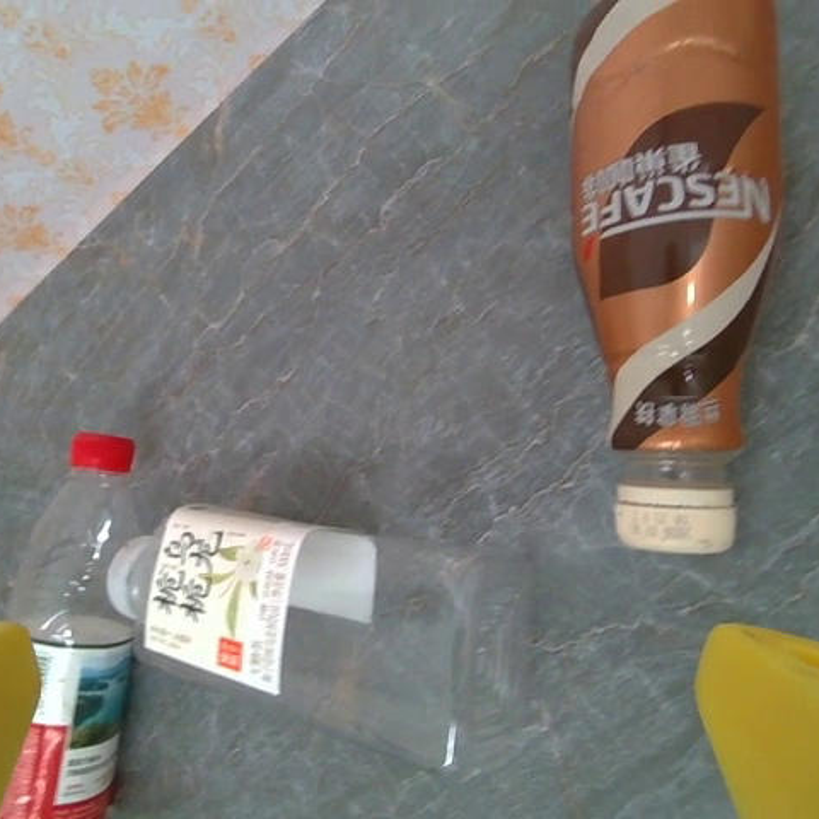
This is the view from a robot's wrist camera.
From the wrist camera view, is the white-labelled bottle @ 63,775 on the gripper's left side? Yes.
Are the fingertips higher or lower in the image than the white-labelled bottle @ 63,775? The fingertips are higher in the image.
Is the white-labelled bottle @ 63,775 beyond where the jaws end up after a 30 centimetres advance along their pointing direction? No.
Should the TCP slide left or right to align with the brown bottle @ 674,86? Right!
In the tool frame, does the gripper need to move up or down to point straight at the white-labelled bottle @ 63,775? Shift down.
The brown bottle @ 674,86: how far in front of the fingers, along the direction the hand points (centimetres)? Still 12.9 centimetres.
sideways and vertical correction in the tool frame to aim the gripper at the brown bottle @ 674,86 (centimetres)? Move 8.3 centimetres to the right and 7.2 centimetres up.
